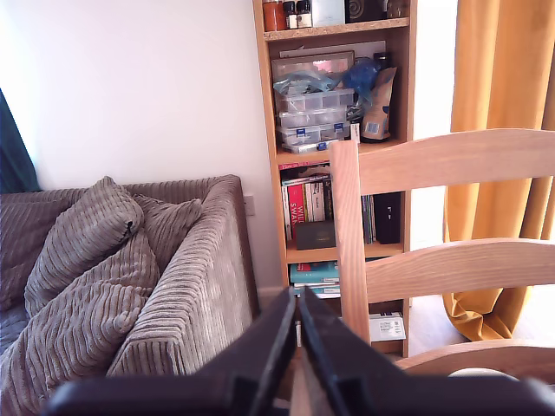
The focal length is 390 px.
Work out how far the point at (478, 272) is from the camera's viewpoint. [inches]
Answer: 16.7 inches
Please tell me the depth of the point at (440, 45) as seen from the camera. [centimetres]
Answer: 107.9 centimetres
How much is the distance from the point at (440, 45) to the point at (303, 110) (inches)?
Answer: 16.7 inches
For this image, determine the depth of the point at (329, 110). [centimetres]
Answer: 104.1 centimetres
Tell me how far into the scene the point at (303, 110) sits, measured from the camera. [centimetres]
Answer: 103.6 centimetres
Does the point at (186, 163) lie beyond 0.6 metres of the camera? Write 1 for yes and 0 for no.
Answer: 1
